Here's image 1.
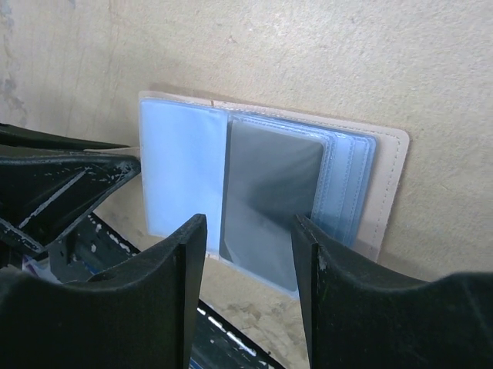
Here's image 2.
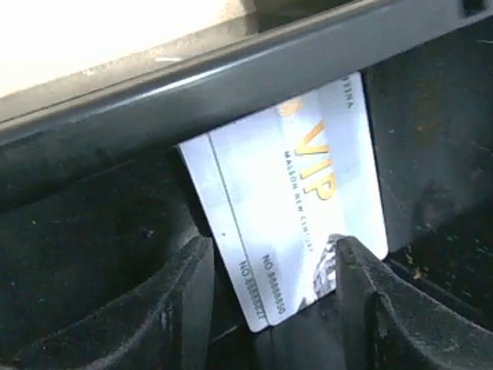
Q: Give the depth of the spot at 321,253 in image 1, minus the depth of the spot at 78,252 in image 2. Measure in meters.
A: -0.059
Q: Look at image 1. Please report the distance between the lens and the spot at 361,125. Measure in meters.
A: 0.133
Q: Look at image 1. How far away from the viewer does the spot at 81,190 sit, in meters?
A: 0.194
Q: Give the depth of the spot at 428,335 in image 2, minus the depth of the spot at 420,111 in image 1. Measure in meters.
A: -0.041
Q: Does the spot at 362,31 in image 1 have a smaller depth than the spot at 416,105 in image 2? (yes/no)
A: Yes.
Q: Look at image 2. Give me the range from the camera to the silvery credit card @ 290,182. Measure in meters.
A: 0.171
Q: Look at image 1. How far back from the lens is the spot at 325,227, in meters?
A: 0.149
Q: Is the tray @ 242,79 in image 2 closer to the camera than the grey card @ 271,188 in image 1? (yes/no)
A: Yes.
